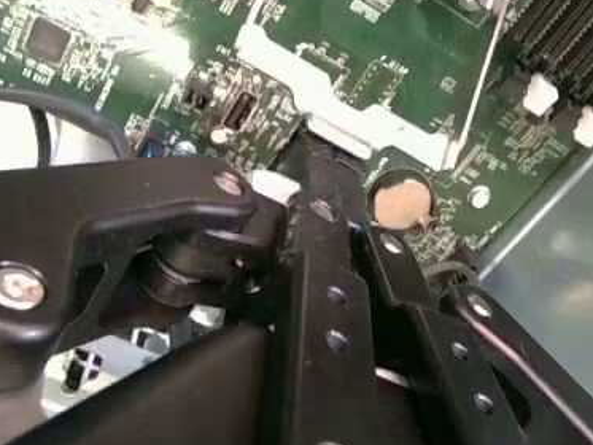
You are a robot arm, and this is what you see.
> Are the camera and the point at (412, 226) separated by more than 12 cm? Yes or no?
yes
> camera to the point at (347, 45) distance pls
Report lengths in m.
0.19 m
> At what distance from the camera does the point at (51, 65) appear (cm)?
19 cm
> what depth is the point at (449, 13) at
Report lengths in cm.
18 cm
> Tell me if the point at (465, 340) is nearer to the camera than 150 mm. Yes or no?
yes
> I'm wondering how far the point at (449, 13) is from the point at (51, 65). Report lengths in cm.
12 cm
